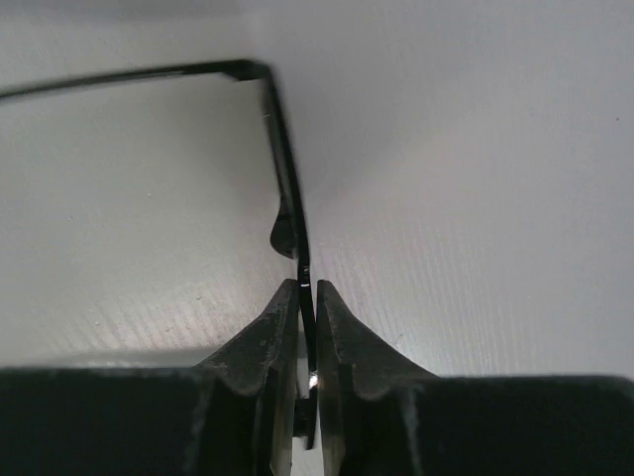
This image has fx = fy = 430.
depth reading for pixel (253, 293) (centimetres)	18.5
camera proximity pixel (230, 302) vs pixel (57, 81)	pixel (57, 81)
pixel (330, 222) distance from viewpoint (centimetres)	17.6
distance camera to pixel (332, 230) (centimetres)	17.8
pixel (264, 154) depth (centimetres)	16.0
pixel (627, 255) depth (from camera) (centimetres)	21.0
